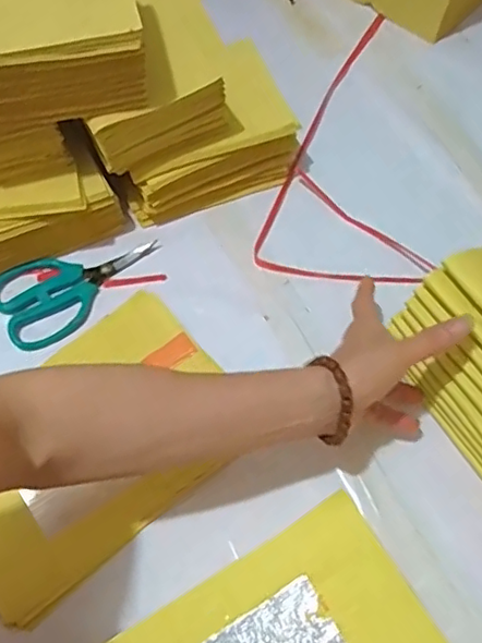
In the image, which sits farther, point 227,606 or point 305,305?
point 305,305

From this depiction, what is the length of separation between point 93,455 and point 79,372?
48 mm

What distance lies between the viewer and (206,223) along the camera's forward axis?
621 mm

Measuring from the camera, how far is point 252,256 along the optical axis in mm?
608

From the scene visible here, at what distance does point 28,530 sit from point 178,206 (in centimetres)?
31.4

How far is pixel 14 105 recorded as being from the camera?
0.471 metres

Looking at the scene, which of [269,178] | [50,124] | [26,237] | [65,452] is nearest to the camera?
[65,452]

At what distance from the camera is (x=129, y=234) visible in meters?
0.615

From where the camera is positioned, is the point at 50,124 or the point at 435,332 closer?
the point at 435,332

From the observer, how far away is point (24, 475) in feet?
1.151

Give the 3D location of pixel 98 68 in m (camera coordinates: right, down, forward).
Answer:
(-0.106, -0.188, 0.466)

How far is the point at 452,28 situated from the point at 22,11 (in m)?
0.534

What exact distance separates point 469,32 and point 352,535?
65.6 centimetres

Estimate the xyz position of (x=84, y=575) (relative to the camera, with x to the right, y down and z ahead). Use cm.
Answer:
(-11.2, 18.1, 46.6)

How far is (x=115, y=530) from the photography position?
1.567ft

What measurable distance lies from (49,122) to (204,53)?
19.4 cm

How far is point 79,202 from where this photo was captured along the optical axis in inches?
21.70

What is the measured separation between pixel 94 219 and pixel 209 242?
11.0 cm

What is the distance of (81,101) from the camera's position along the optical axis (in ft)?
1.605

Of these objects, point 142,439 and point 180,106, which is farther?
point 180,106

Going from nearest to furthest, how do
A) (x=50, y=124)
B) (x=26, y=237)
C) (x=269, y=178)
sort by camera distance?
(x=50, y=124) → (x=26, y=237) → (x=269, y=178)

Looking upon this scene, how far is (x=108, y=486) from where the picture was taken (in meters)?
0.489

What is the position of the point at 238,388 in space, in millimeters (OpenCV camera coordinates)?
(-2, 41, 401)
